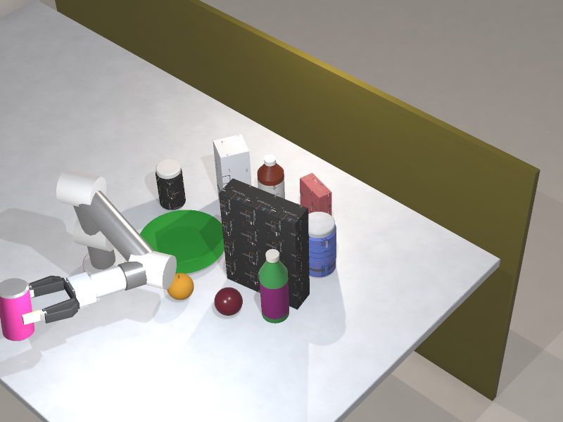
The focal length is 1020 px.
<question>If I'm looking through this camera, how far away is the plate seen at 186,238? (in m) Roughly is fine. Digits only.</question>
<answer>2.6</answer>
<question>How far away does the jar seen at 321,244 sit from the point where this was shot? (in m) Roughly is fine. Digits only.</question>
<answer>2.4</answer>
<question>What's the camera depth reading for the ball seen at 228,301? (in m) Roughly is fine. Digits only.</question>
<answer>2.4</answer>
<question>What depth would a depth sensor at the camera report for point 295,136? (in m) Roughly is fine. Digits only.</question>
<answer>3.0</answer>
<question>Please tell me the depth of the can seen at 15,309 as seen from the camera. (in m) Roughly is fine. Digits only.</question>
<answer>2.1</answer>
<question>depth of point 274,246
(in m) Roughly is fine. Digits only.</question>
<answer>2.3</answer>
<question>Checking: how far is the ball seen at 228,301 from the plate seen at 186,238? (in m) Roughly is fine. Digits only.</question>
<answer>0.3</answer>
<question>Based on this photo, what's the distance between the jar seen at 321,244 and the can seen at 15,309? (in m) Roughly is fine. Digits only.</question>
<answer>0.7</answer>
